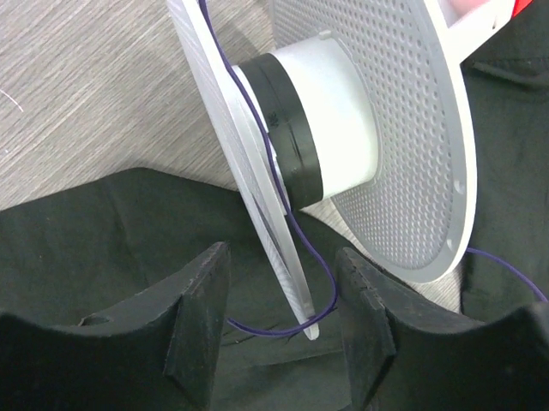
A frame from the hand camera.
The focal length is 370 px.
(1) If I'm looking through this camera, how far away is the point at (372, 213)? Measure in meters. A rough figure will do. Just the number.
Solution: 0.21
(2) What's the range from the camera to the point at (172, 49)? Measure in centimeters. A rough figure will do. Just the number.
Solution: 28
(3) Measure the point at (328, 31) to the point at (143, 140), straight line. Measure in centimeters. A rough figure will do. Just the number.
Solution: 17
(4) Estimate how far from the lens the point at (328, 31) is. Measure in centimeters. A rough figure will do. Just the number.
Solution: 17
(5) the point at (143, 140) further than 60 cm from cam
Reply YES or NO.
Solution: NO
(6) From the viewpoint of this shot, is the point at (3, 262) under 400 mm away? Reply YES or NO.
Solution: YES
